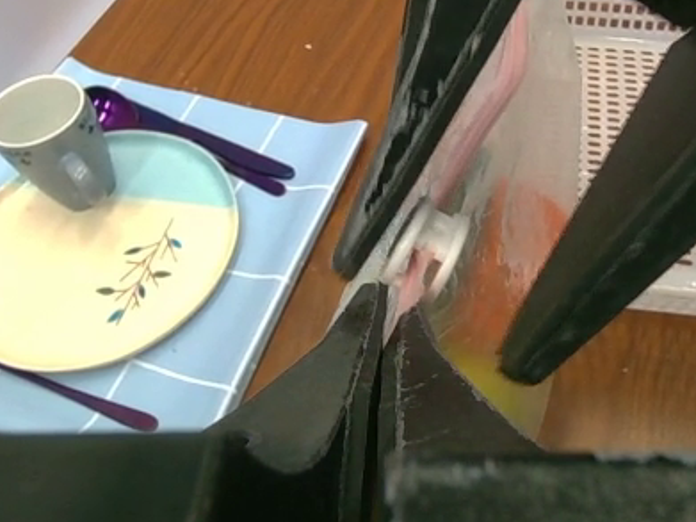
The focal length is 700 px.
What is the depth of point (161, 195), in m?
0.539
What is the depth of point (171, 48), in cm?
65.7
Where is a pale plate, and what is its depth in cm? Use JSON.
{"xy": [57, 289], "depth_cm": 49.0}
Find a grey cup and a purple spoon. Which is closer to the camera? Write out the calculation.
Grey cup: pixel (43, 125), depth ~ 48.8 cm
Purple spoon: pixel (118, 113), depth ~ 58.9 cm
Depths: 48.8 < 58.9
Answer: grey cup
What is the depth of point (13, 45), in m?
0.610
